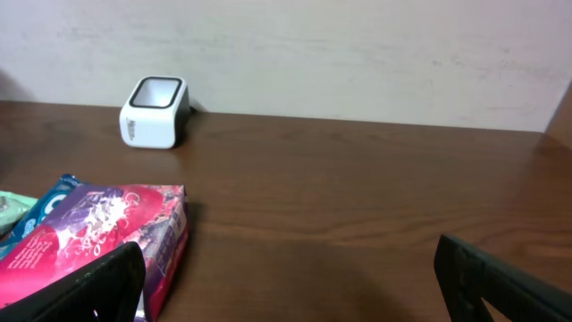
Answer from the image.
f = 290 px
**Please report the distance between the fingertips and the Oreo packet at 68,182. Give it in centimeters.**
35.1 centimeters

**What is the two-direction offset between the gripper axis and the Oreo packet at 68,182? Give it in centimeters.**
25.5 centimeters to the left, then 9.3 centimeters down

